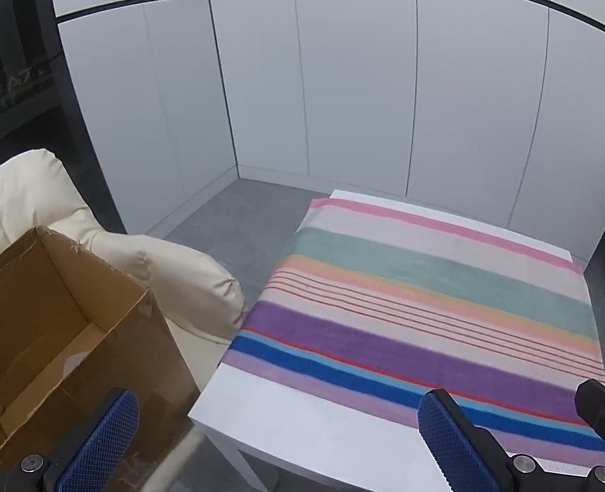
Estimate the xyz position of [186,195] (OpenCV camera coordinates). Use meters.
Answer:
(-0.532, -0.244, 1.482)

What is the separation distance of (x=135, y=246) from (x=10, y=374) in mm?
314

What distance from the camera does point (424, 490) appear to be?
262 mm

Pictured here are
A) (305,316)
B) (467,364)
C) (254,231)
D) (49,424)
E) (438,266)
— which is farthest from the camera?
(254,231)

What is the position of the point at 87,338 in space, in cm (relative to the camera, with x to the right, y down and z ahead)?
(-36.9, 14.8, 47.1)

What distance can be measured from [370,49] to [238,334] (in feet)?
3.785

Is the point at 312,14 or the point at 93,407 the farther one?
the point at 312,14

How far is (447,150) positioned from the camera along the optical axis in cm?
120.3

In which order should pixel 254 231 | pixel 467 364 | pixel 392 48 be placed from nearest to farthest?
pixel 467 364 → pixel 392 48 → pixel 254 231

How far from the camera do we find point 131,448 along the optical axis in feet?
0.884

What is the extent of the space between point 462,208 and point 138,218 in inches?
52.91

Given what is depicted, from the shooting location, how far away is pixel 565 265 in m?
0.520

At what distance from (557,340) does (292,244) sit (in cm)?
47.6

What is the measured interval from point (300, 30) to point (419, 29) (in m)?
0.467

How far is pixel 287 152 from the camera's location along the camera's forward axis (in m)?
1.570

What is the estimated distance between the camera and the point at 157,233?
1.375 meters

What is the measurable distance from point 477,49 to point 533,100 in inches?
10.22

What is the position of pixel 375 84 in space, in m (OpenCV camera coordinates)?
(0.288, -0.635, 1.185)

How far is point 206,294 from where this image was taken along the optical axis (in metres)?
0.447

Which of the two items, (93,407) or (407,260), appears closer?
(93,407)

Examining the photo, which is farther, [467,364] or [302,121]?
[302,121]

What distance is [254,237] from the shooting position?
4.495ft

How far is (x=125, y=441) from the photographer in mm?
82
